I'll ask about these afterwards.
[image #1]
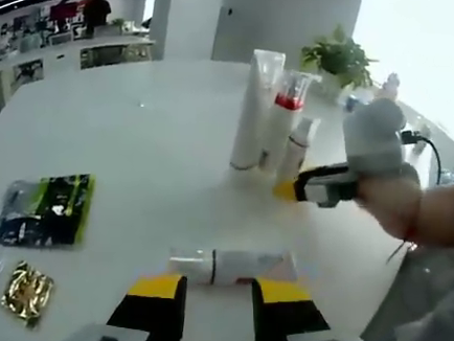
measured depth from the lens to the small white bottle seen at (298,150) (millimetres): 288
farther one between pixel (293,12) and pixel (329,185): pixel (293,12)
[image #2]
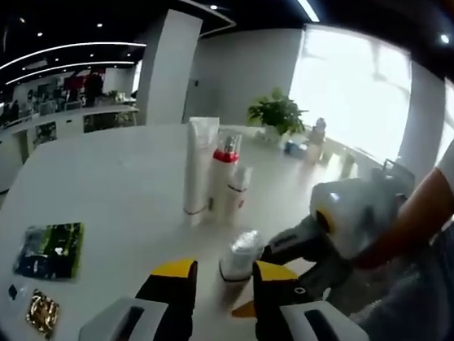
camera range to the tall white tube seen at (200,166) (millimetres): 247
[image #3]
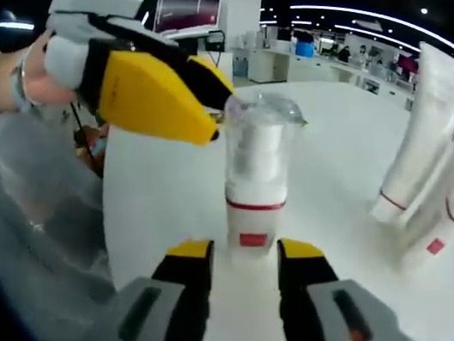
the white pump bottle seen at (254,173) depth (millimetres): 72
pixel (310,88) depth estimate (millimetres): 560
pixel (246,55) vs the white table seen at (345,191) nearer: white table seen at (345,191)
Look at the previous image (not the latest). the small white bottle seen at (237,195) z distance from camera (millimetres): 284
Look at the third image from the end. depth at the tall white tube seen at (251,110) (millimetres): 247
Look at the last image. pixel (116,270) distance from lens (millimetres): 122
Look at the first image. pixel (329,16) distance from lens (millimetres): 1782
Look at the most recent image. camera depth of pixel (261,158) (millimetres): 71
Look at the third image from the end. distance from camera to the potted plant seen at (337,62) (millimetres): 844
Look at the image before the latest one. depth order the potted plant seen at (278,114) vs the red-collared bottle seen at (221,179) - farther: potted plant
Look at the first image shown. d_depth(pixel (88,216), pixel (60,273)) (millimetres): 64
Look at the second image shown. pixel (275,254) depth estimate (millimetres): 174
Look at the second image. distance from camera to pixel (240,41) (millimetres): 2353
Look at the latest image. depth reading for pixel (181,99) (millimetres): 57
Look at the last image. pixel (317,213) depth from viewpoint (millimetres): 167
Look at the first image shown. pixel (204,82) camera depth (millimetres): 715
